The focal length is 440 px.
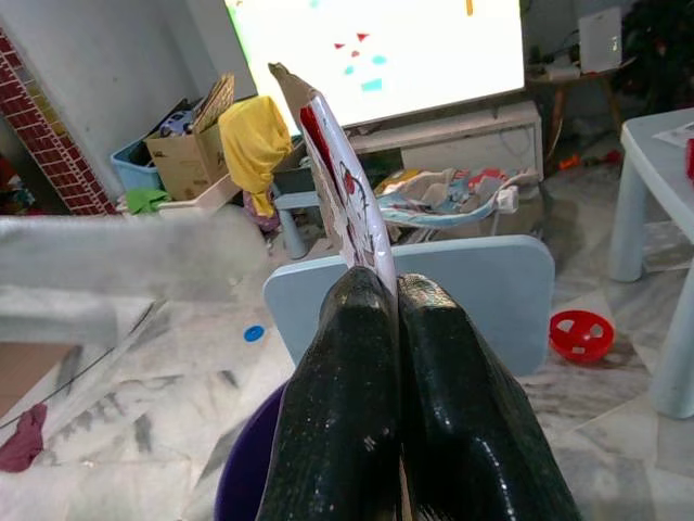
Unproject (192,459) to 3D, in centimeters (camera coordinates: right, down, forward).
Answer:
(-40.1, 53.3, 116.6)

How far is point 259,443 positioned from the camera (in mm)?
443

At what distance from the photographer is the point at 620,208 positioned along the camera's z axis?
113.4cm

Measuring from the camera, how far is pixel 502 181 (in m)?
1.475

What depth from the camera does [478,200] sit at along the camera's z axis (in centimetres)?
149.1

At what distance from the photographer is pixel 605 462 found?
87.6cm

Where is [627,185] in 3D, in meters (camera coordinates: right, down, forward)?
(0.697, -0.179, 1.084)

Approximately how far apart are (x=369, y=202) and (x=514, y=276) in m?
0.456

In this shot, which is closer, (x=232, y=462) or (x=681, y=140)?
(x=232, y=462)

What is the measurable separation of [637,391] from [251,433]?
2.998 ft

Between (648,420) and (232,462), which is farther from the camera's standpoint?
(648,420)

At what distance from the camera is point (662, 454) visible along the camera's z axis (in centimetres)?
86.5

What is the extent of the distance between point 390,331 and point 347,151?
44mm

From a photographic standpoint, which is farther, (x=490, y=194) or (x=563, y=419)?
(x=490, y=194)

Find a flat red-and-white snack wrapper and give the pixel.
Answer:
(337, 185)

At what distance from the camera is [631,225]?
3.738ft

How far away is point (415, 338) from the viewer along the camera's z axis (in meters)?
0.068

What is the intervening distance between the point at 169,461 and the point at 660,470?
3.714 feet
